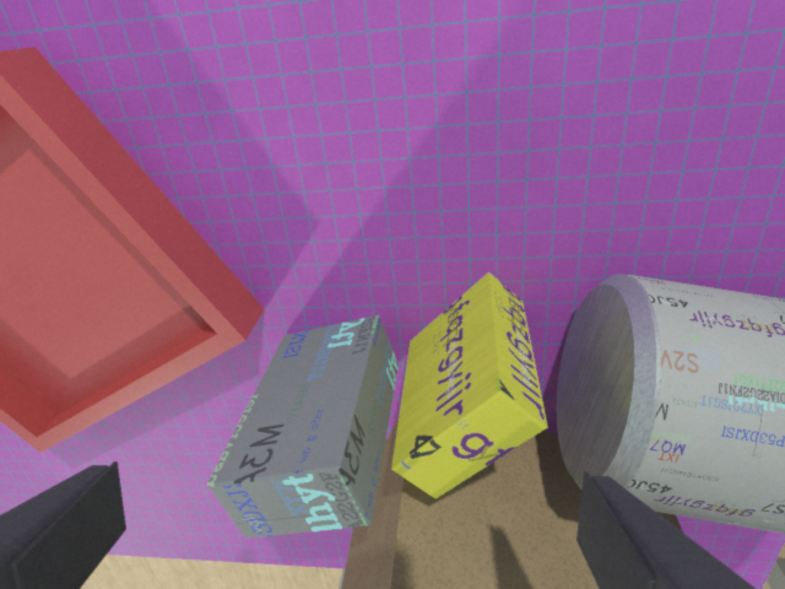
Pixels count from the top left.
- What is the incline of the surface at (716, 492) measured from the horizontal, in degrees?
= 4
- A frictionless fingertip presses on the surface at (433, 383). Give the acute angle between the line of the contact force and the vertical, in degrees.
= 90
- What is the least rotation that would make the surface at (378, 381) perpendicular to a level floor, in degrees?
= 0
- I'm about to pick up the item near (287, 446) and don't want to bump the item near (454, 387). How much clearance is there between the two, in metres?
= 0.009
